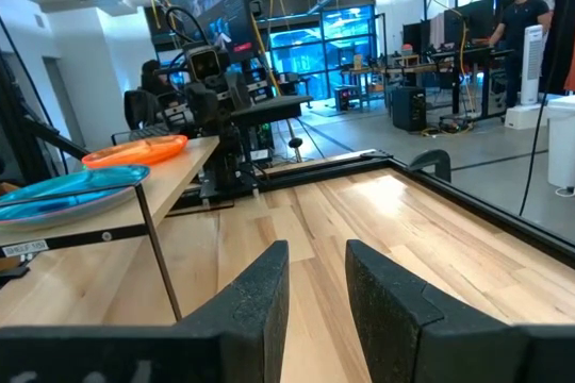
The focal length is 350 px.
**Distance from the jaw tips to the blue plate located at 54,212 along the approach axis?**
Roughly 0.164 meters

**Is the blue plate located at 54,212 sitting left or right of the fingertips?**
Left

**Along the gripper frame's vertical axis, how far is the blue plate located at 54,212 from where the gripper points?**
0.059 meters down

